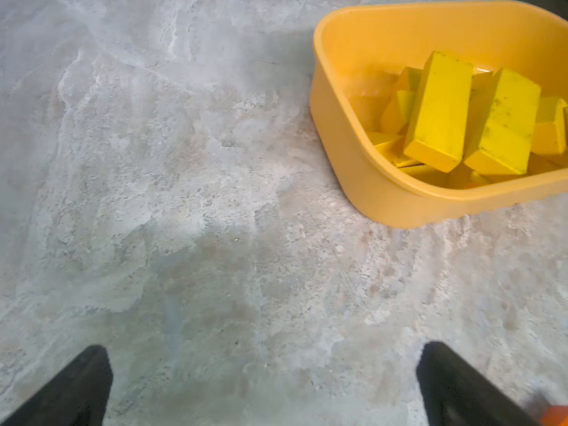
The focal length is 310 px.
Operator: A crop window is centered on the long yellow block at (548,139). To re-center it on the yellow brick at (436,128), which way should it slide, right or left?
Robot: left
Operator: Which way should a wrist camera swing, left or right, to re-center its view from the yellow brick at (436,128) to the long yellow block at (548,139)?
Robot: right
